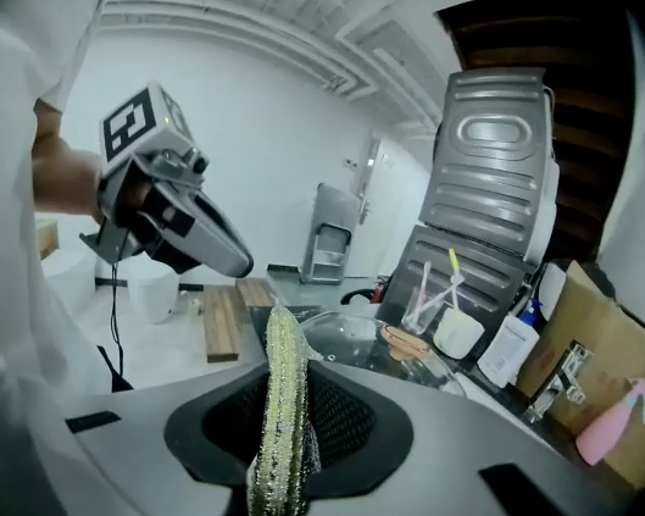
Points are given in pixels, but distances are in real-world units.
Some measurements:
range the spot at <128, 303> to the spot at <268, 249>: 1.50 meters
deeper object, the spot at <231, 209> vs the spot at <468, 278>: The spot at <231, 209>
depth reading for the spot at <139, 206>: 0.11 meters
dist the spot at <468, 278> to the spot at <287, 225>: 1.76 meters
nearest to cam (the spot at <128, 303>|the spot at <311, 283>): The spot at <128, 303>
